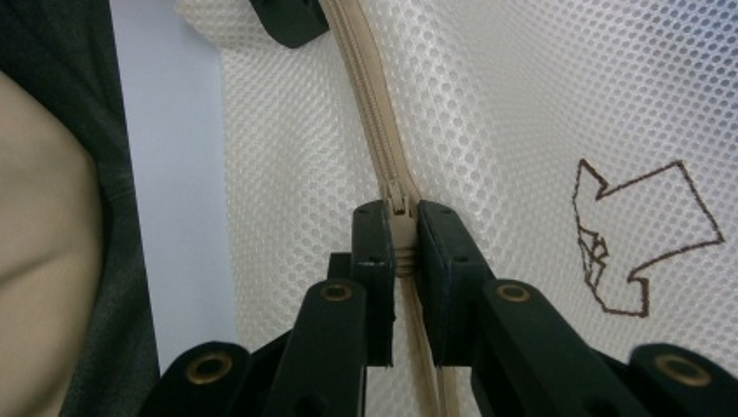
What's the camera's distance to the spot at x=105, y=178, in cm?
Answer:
About 25 centimeters.
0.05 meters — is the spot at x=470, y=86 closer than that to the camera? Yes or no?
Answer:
No.
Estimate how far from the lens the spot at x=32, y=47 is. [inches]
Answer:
About 9 inches.
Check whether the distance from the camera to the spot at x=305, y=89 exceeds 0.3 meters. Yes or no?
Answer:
No.
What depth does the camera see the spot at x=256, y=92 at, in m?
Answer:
About 0.15 meters.
